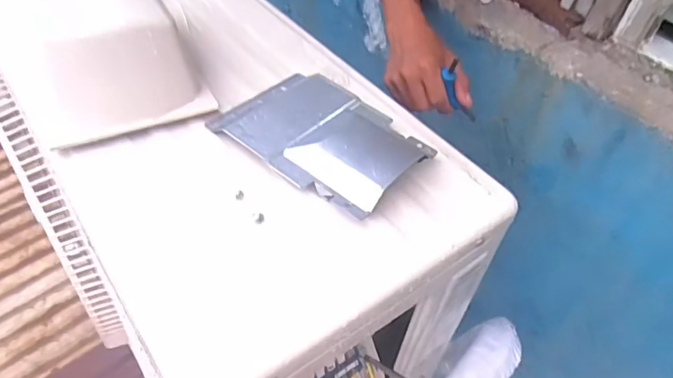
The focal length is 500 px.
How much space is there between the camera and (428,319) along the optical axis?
1.446 ft

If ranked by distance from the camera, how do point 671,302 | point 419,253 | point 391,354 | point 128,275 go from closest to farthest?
1. point 128,275
2. point 419,253
3. point 391,354
4. point 671,302

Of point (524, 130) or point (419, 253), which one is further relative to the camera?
point (524, 130)

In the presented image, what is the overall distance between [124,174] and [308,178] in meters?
0.141

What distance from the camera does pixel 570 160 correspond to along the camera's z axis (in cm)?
61.8

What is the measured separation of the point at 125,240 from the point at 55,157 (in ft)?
0.372

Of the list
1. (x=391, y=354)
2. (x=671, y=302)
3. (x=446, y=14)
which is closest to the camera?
(x=391, y=354)

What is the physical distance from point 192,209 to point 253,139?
0.079m

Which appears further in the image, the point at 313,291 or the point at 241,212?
the point at 241,212

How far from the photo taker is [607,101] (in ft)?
1.783

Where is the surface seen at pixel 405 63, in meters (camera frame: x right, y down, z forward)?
(0.078, -0.141, 0.570)

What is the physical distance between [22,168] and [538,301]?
0.707 metres

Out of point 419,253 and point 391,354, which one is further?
point 391,354

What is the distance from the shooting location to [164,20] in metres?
0.412

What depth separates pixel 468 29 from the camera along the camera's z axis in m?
0.653

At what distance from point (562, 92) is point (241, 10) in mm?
385

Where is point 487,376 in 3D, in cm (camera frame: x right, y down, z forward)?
(18.8, 23.4, 62.8)

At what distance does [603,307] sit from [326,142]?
19.01 inches

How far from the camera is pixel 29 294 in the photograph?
161.8 centimetres

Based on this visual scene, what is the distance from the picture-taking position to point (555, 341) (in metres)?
0.754

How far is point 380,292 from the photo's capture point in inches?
13.55

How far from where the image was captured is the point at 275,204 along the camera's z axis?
380mm

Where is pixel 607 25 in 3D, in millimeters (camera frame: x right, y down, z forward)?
(313, -189, 583)
